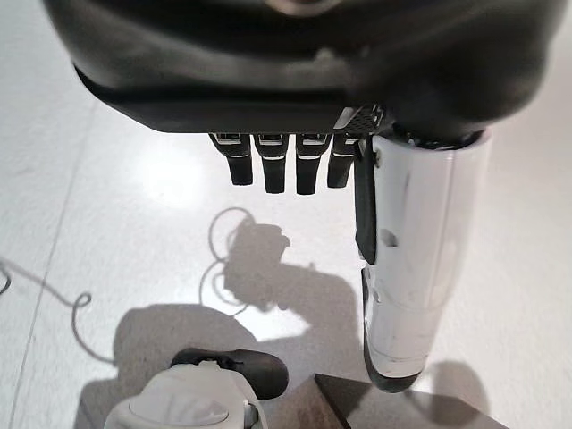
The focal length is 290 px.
1. is the camera less than 10 in away from the surface at [56, 359]
Write 1 for yes and 0 for no.
0
2. is the camera less than 9.7 in away from the surface at [315, 369]
Write 1 for yes and 0 for no.
0
3. is the camera less than 33 in away from the surface at [127, 357]
Write 1 for yes and 0 for no.
1
4. is the camera less than 50 in away from the surface at [121, 136]
Write 1 for yes and 0 for no.
1
